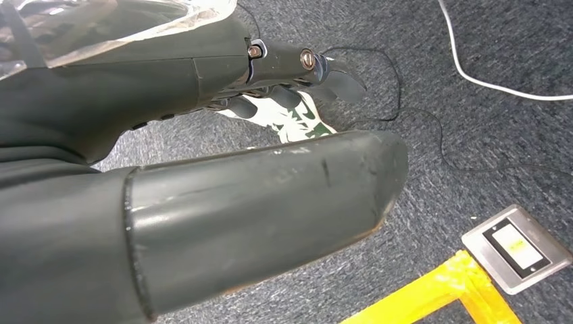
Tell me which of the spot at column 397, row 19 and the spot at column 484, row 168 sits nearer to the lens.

The spot at column 484, row 168.

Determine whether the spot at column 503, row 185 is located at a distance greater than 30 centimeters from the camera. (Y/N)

Y.

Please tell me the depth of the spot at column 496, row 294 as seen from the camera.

51.1 centimeters.

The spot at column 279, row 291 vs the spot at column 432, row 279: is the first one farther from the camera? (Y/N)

Y.

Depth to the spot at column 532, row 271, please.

49.9 centimeters.

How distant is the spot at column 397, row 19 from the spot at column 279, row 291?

75.8 centimeters.

